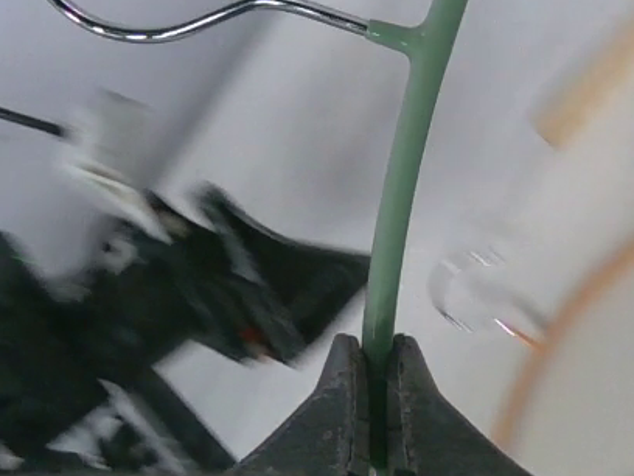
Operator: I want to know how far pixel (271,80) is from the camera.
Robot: 627 millimeters.
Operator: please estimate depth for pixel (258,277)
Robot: 340 millimeters.
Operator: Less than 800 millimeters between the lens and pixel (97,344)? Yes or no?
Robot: Yes.
